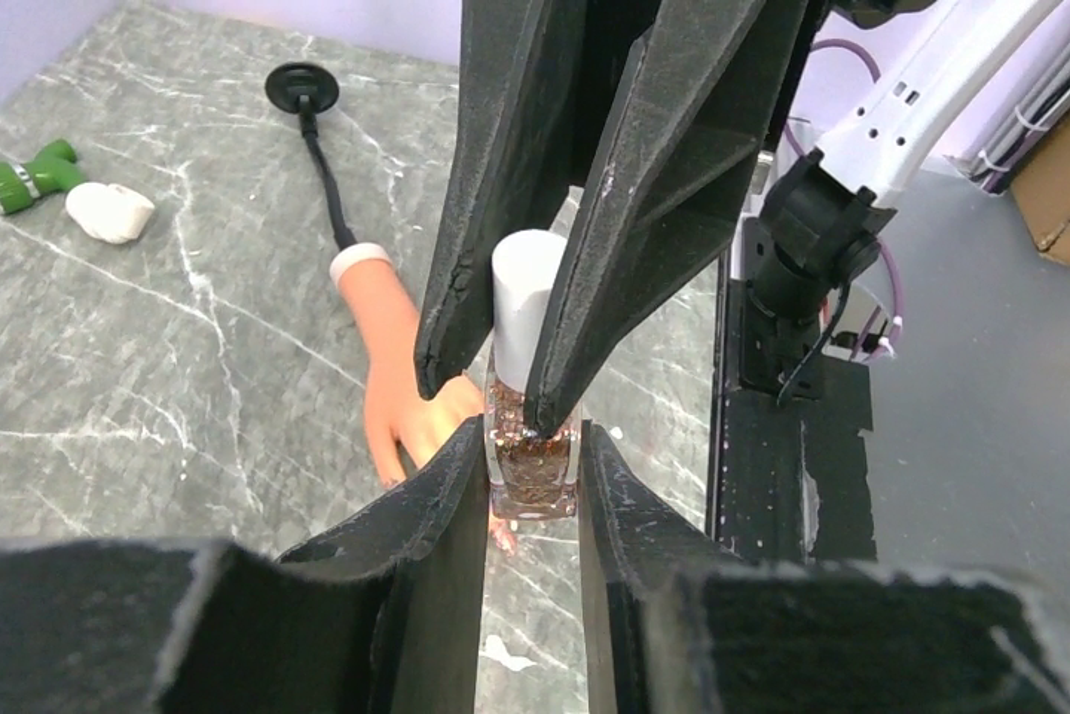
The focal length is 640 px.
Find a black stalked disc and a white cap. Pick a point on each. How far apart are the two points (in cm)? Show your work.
Black stalked disc: pixel (297, 81), depth ~ 59.7 cm
White cap: pixel (529, 249), depth ~ 11.1 cm
Difference in the image plane ~ 34.5 cm
Depth difference = 59.7 - 11.1 = 48.6 cm
Straight-line distance = sqrt(difference in the image plane**2 + depth difference**2) = sqrt(34.5**2 + 48.6**2) = 59.6 cm
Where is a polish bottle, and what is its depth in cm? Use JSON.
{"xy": [534, 460], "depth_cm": 13.3}
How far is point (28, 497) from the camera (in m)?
0.41
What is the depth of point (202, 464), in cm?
43.9
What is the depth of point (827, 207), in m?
0.46
